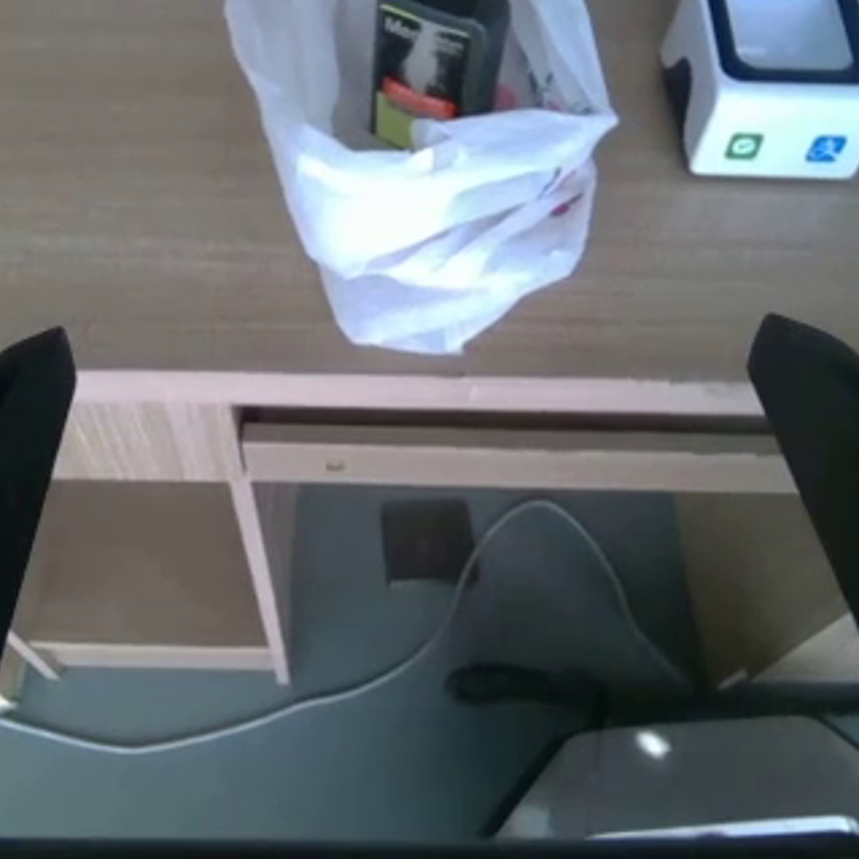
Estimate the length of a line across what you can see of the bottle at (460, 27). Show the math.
True span: about 6.4 cm
Opposite edges: (378, 25), (507, 29)
Span in the image = sqrt((507 - 378)^2 + (29 - 25)^2) = 129 px
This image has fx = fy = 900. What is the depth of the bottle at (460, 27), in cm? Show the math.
Distance from the camera = focal length * true span / span in the image = 900 * 6.4 / 129 = 44.7 cm
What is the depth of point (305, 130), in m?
0.36
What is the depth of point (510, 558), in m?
1.10
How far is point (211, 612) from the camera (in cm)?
96.7
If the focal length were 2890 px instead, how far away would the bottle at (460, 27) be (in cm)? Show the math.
Distance from the camera = focal length * true span / span in the image = 2890 * 6.4 / 129 = 143.4 cm
